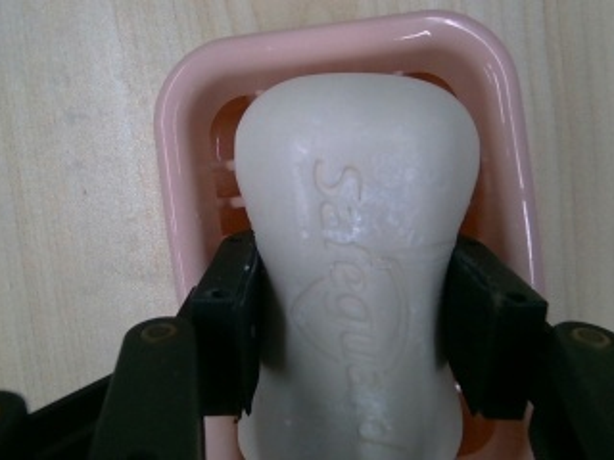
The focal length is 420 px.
What's the range from the camera to the white soap bar seen at (359, 238) in millimeters? Return JSON.
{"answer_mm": 68}

What is the depth value of the pale pink dish seen at (188, 123) in millimeters? Return JSON.
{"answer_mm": 94}

Measure how far the pale pink dish seen at (188, 123) and the white soap bar seen at (359, 238) are from each other. (in millimeters) Return JSON.
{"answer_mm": 51}

